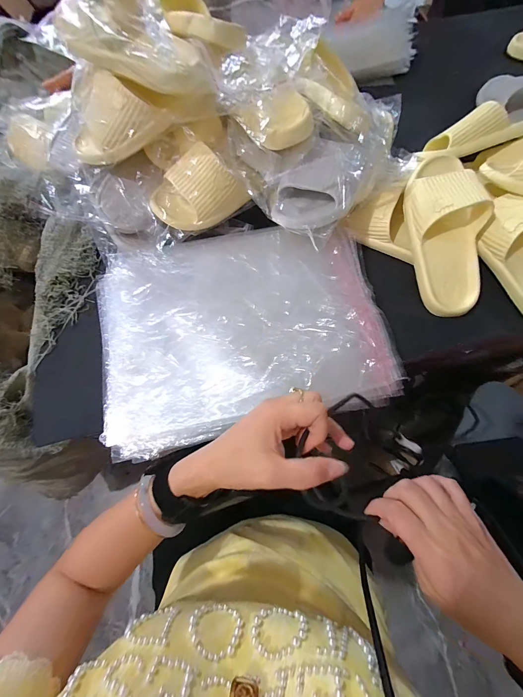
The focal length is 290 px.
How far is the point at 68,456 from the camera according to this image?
748 mm

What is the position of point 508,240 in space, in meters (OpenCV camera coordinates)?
(0.375, -0.164, 0.435)

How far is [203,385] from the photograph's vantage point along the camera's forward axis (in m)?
0.39

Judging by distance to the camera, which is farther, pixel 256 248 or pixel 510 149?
pixel 510 149

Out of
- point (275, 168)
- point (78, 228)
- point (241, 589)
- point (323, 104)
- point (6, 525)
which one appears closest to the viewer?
point (241, 589)

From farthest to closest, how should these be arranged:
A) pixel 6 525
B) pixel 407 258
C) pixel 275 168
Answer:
pixel 6 525
pixel 407 258
pixel 275 168

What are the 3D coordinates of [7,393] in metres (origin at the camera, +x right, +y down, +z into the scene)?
(-0.507, 0.091, 0.572)

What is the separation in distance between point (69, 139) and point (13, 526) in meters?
1.37

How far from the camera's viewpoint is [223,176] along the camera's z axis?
44.3 centimetres

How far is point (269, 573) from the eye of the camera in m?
0.32

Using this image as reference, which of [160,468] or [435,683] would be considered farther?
[435,683]

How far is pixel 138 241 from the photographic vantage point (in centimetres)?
47.1

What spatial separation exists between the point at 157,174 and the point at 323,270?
30.3 cm

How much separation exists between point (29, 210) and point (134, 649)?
0.71m

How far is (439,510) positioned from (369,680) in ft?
0.42

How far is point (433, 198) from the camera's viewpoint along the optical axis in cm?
43.5

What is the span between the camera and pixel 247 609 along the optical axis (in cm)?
23.1

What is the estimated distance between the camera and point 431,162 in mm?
473

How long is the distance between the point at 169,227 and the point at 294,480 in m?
0.42

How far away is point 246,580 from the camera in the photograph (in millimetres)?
324

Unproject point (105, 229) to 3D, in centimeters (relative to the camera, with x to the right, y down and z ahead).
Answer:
(-26.6, -20.4, 49.0)

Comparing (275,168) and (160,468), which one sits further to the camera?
(275,168)

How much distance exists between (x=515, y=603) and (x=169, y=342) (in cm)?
43.2
